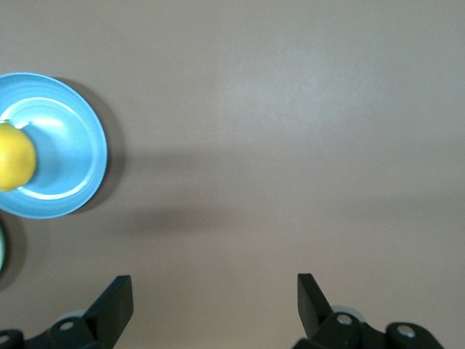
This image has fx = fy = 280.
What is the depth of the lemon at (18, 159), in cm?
38.1
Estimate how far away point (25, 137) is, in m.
0.38
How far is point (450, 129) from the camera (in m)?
0.41
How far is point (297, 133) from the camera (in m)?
0.41
